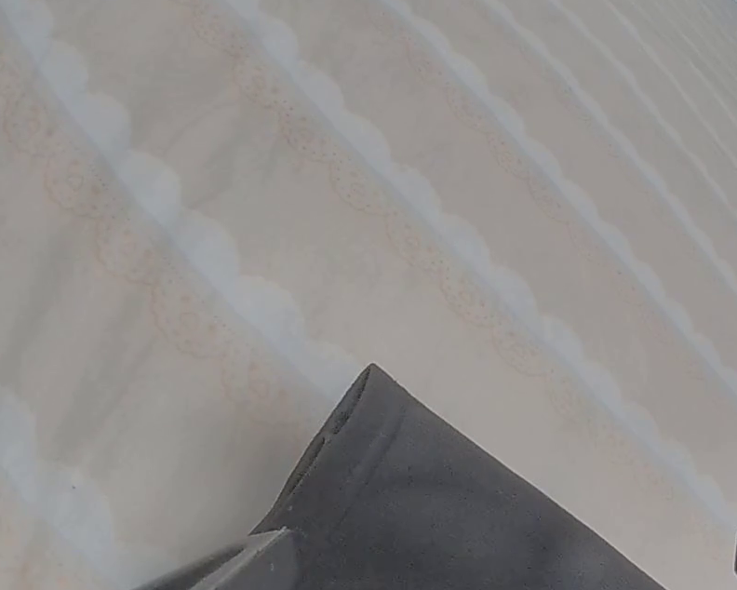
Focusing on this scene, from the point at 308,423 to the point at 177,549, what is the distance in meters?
0.051

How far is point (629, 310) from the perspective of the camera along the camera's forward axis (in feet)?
0.701

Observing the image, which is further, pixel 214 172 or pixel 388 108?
pixel 388 108

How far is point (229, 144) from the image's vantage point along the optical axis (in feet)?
0.563

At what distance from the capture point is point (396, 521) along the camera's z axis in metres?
0.130

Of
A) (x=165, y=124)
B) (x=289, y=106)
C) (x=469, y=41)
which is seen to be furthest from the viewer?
(x=469, y=41)

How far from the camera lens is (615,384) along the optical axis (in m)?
0.192

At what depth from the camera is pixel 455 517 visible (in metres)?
0.135

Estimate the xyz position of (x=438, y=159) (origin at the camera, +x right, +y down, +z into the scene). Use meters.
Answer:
(0.029, -0.059, 0.204)

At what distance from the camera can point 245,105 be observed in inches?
7.07

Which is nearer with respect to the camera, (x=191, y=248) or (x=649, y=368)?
(x=191, y=248)

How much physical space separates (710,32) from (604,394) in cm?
59.6

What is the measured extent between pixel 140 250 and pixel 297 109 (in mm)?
81

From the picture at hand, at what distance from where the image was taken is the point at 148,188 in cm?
15.6

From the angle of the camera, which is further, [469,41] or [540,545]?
[469,41]

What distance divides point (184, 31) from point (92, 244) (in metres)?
0.095

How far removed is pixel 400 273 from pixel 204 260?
67 mm

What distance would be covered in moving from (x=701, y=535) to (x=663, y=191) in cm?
21.1

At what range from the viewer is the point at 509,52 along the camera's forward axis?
0.843 feet

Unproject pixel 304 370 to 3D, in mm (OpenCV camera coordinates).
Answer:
(-20, 23, 152)

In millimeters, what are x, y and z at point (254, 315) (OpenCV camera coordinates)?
(-35, 6, 153)

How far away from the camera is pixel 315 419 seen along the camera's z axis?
0.482 ft

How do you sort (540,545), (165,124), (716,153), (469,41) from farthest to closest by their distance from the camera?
(716,153) > (469,41) > (165,124) > (540,545)
